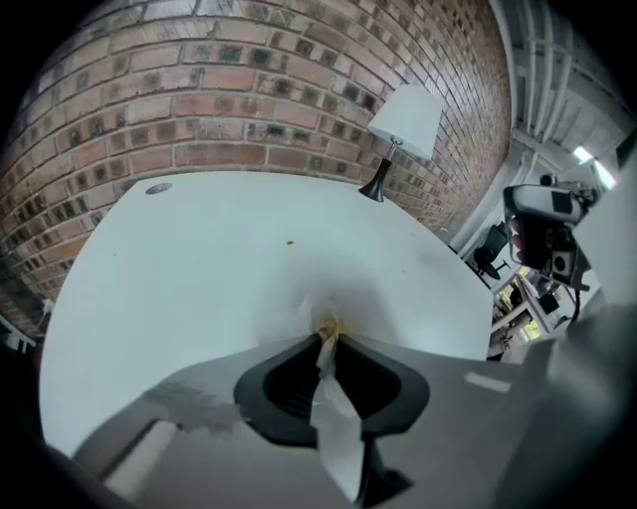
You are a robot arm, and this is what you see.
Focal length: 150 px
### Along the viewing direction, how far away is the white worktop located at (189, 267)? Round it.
12 centimeters

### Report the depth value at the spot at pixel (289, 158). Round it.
39 centimeters

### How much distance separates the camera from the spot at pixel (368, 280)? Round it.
19 centimeters

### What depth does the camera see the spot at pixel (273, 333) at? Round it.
11 centimeters

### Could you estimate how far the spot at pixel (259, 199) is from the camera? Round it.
26 centimeters

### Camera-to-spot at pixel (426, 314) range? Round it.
17 centimeters

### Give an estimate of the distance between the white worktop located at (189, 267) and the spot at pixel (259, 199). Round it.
18 centimeters

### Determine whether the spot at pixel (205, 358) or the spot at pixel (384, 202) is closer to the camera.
the spot at pixel (205, 358)

